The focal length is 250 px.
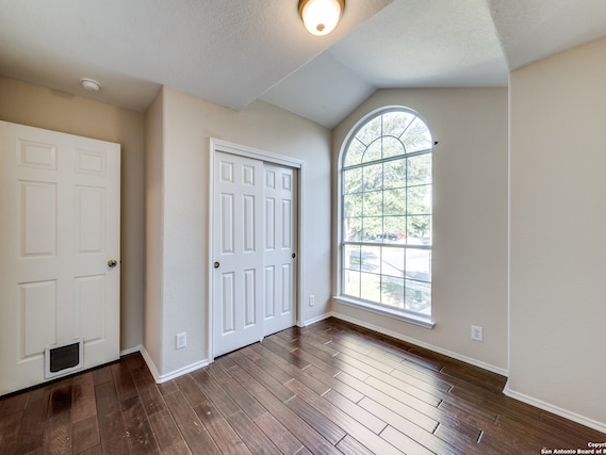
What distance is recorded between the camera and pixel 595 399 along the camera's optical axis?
1602 millimetres

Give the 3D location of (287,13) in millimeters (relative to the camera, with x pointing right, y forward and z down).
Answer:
(-86, 1315, -1115)

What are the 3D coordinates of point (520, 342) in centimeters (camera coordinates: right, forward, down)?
(151, 184, 80)

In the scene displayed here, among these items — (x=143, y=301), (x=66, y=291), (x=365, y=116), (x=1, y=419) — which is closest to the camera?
(x=1, y=419)

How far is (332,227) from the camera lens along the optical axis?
3422 millimetres

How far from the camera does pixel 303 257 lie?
3.04m

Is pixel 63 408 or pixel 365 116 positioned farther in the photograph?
pixel 365 116

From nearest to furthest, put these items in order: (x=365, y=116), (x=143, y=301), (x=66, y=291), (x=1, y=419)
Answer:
(x=1, y=419), (x=66, y=291), (x=143, y=301), (x=365, y=116)

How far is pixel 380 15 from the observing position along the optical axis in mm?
1721

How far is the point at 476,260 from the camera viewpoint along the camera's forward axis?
231 centimetres

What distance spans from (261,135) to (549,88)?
223 centimetres

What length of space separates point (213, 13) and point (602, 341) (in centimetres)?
288

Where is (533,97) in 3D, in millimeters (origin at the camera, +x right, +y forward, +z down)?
(1546, 1779, -876)

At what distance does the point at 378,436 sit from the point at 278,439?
1.90 feet

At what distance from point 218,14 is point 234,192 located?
4.54 feet

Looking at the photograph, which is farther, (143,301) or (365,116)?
(365,116)

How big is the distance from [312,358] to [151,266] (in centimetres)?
167

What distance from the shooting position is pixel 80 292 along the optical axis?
2.01 metres

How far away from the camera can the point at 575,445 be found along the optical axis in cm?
148

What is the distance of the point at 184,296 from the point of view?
207 centimetres

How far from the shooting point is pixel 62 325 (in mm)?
1925

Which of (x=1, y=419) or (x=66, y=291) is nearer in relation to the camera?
(x=1, y=419)

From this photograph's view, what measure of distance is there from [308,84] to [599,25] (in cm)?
198
